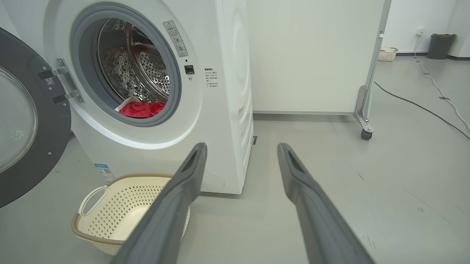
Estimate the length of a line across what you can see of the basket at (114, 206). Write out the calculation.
Actual size ≈ 22.2 cm
Edge pixels: (89, 241), (138, 173)
Apparent size = √((138 − 89)² + (241 − 173)²) = 84 px
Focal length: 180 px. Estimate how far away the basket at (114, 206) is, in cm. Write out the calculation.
Depth = focal length × actual size / apparent size = 180 × 22.2 / 84 = 47.6 cm
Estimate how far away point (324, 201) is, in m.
0.068
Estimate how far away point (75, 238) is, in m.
0.547
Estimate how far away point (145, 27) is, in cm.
38.8
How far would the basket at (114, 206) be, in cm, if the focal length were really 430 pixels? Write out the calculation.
Depth = focal length × actual size / apparent size = 430 × 22.2 / 84 = 113.6 cm
